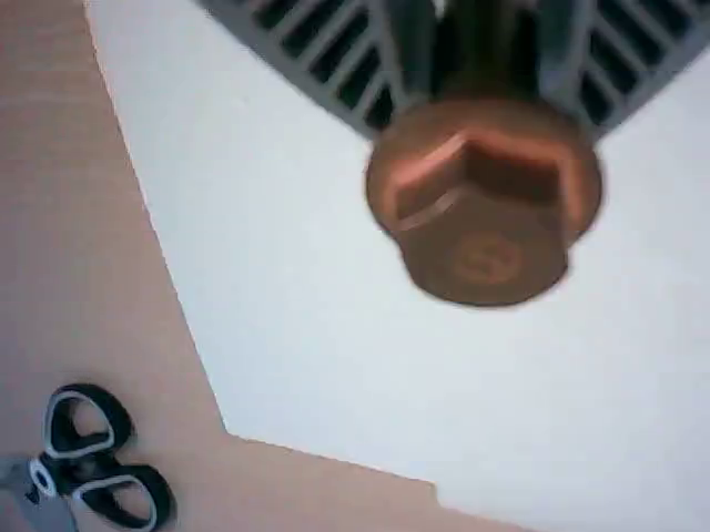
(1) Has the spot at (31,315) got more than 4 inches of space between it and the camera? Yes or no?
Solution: Yes
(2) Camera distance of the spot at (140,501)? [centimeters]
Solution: Around 19.3 centimeters
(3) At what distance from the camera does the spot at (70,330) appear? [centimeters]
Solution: Around 19.9 centimeters
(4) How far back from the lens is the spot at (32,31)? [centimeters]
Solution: Around 22.1 centimeters
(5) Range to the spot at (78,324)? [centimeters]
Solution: Around 20.2 centimeters
